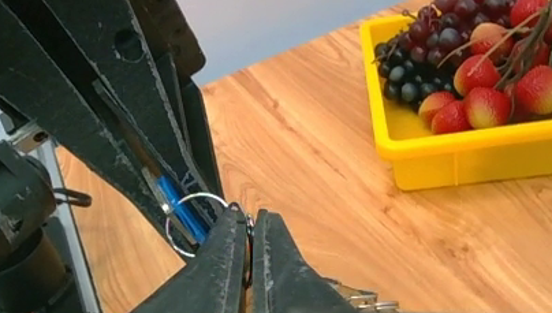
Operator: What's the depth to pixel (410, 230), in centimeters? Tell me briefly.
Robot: Somewhere near 49.7cm.
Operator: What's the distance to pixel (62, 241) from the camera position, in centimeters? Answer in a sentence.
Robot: It's about 56.4cm away.
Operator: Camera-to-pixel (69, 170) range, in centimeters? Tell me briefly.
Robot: Close to 66.8cm.
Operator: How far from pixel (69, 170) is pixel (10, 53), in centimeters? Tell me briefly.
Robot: Somewhere around 54.6cm.
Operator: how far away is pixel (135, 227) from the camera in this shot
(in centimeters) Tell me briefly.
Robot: Roughly 56.7cm.
